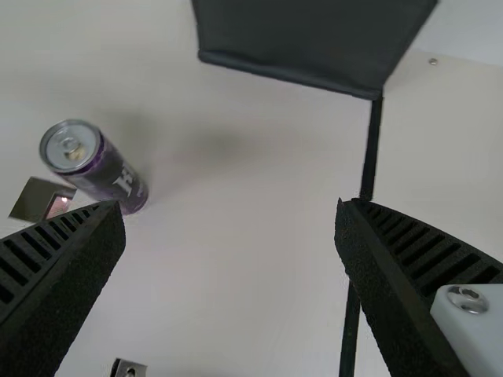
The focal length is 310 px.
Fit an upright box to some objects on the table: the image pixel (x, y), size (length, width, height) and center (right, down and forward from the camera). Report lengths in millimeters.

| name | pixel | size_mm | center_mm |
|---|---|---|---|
| purple soda can | [76, 151] | [60, 53, 151] | [-166, -13, 352] |

